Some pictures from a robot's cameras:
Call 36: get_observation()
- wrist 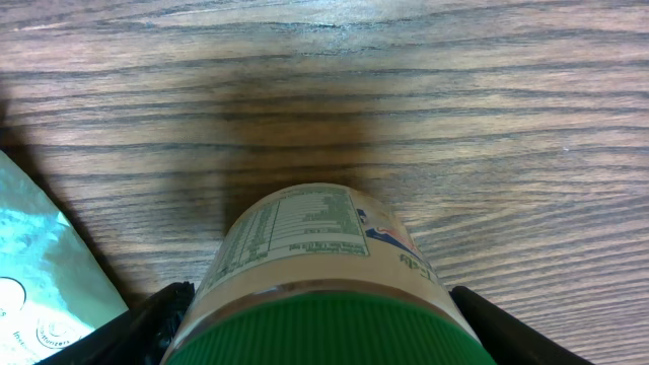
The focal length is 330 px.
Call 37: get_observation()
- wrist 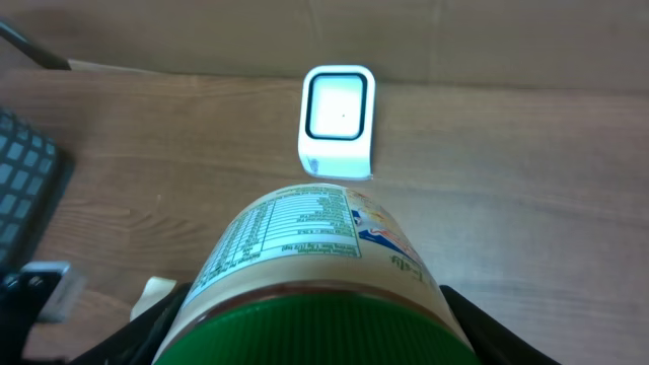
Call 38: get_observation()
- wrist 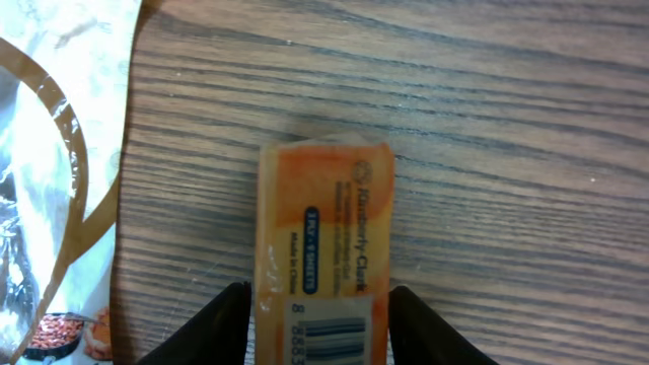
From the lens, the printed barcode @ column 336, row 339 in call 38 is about 7.5 cm away.
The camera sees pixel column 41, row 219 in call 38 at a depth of 9.7 cm.
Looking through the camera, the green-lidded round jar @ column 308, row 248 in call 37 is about 6.9 cm away.
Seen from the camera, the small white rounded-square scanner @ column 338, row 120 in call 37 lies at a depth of 38.7 cm.
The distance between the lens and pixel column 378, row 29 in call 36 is 9.7 cm.
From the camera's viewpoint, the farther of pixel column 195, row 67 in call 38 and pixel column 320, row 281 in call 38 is pixel column 195, row 67 in call 38.
